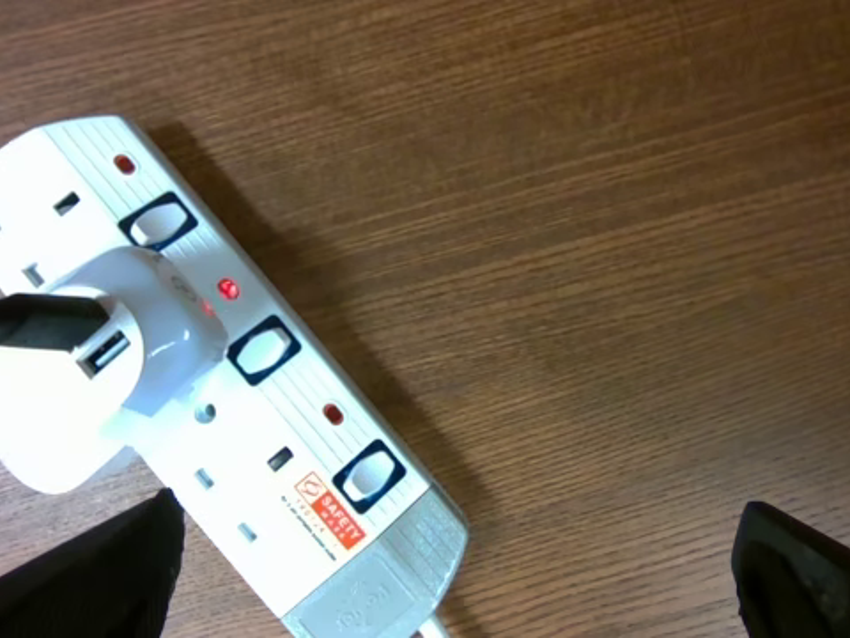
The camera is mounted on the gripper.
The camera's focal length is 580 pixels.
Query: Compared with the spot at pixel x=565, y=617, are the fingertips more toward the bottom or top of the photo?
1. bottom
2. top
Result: 2. top
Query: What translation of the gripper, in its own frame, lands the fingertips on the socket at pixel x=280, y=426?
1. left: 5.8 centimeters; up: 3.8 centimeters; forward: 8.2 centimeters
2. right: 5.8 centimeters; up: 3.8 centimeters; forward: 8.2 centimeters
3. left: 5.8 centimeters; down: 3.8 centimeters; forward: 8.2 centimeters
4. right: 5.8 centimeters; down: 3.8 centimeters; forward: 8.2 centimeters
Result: 3. left: 5.8 centimeters; down: 3.8 centimeters; forward: 8.2 centimeters
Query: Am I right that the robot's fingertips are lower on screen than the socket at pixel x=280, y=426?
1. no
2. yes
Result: 2. yes
